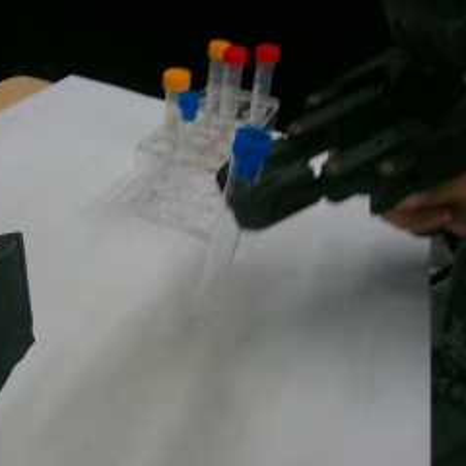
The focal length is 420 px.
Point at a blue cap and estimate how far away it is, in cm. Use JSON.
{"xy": [251, 140], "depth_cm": 18.4}
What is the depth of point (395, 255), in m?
0.382
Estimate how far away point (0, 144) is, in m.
0.454
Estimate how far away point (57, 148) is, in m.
0.459
